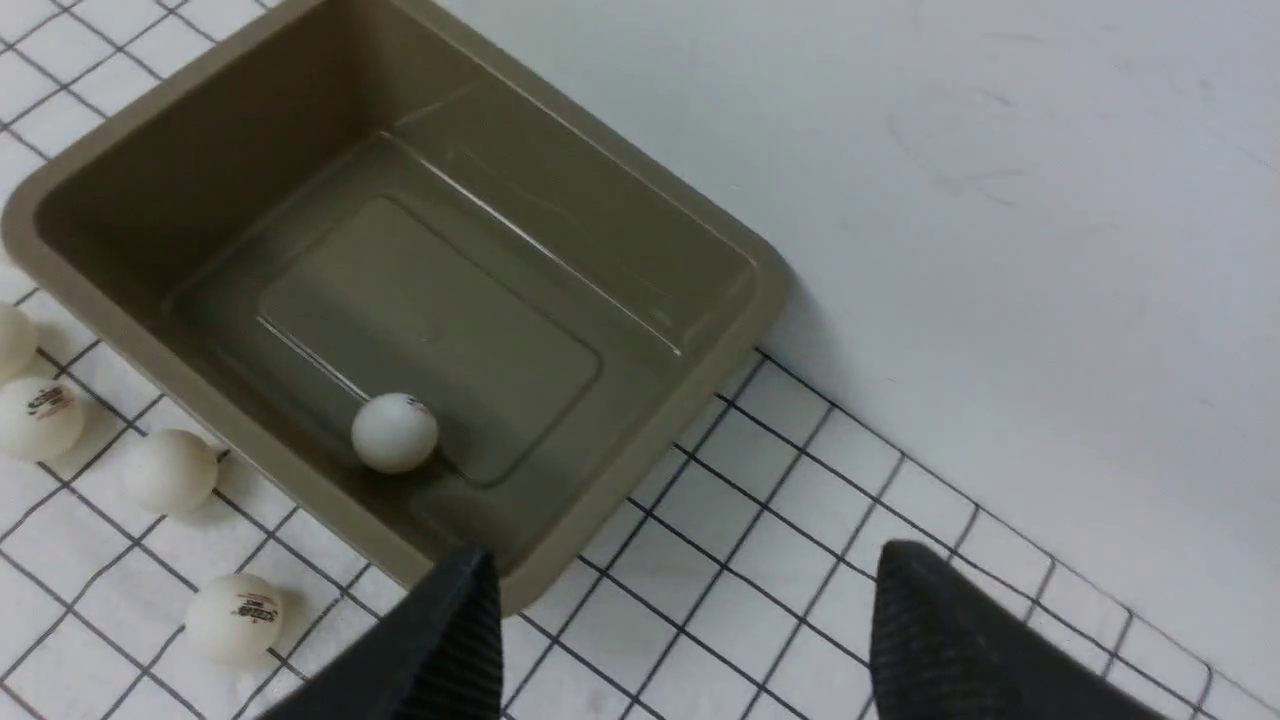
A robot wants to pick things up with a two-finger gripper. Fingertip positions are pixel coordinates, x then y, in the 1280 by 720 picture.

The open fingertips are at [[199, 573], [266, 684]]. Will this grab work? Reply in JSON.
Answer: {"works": true}

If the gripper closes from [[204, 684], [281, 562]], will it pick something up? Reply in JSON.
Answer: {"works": false, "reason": "blocked"}

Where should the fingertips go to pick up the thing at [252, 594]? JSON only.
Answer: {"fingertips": [[196, 578], [291, 664]]}

